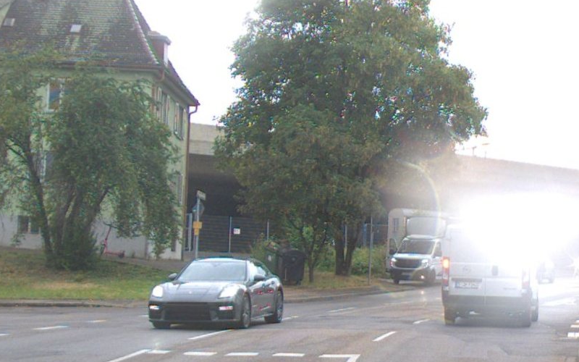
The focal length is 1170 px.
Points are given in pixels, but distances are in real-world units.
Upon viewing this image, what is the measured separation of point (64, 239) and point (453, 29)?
2171 centimetres

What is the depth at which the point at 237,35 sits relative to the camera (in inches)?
2140

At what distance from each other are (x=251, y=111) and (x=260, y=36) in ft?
12.5

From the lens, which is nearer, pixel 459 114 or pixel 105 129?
pixel 105 129

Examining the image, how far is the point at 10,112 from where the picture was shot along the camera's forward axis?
40.4m

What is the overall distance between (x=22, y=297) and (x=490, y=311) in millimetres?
16418

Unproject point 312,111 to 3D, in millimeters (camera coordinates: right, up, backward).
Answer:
(992, 2781, -49996)

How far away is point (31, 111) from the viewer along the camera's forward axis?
41973 millimetres

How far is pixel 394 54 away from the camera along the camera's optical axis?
50.7 meters

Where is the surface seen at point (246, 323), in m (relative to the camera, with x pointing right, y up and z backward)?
(-0.89, -2.85, -24.54)

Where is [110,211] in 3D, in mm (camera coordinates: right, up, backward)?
(-7260, -1191, -49049)

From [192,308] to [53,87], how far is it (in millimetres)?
20400

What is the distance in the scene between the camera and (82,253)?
4265 centimetres

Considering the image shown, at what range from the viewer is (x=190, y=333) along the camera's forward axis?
23.9 metres

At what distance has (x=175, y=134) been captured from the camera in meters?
54.0

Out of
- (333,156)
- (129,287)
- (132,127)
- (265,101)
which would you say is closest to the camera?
(129,287)

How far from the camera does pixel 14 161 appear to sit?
4954 cm

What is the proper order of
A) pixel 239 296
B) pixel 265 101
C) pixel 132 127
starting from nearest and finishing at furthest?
pixel 239 296, pixel 132 127, pixel 265 101

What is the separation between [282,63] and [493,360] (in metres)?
35.7

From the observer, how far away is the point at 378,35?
51.6m

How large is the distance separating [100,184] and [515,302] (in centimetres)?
1860

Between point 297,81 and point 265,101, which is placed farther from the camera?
point 265,101

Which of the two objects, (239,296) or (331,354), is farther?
(239,296)
